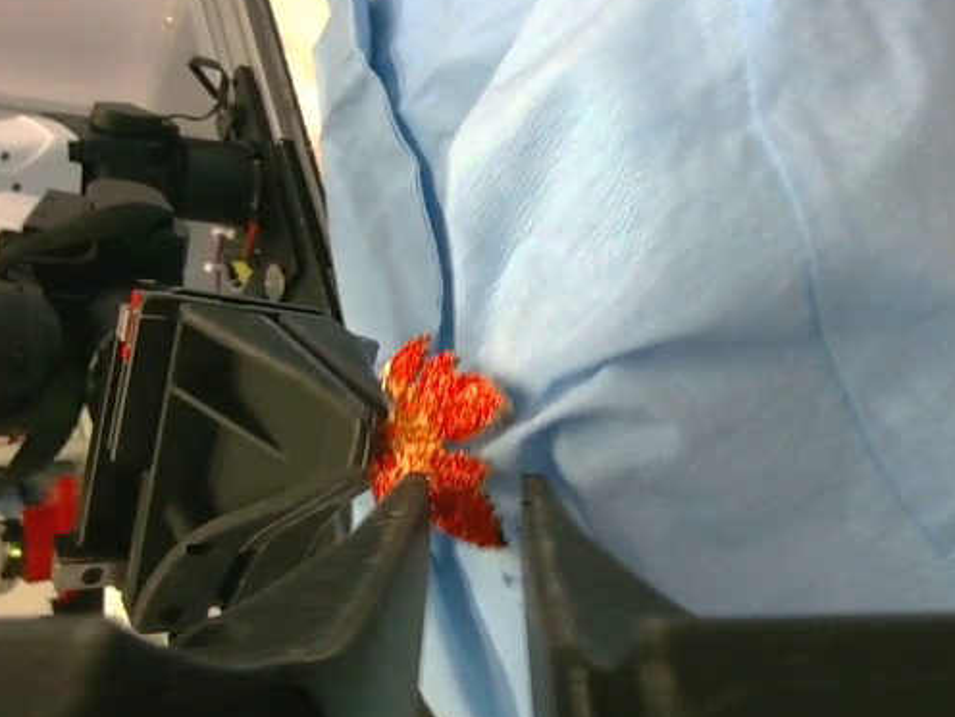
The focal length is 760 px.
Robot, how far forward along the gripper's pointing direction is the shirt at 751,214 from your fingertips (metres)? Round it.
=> Still 0.05 metres.
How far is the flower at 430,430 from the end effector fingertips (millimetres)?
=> Estimated at 16 millimetres.
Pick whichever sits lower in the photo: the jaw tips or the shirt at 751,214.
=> In the photo, the jaw tips appear lower than the shirt at 751,214.
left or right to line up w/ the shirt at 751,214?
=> Confirmed: right.
